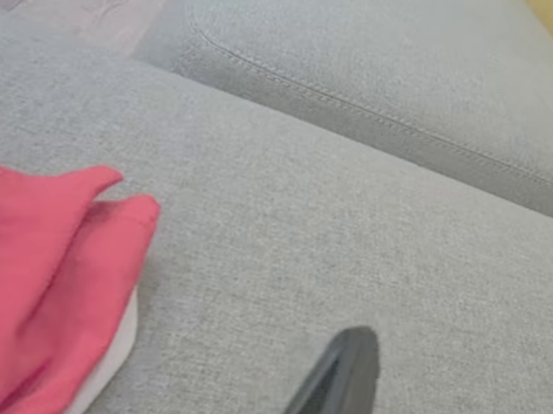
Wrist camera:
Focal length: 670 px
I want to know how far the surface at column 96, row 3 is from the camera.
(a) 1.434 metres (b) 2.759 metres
a

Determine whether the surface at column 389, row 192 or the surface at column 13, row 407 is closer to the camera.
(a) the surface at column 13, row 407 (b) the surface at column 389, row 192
a

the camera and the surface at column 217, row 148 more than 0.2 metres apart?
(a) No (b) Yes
b

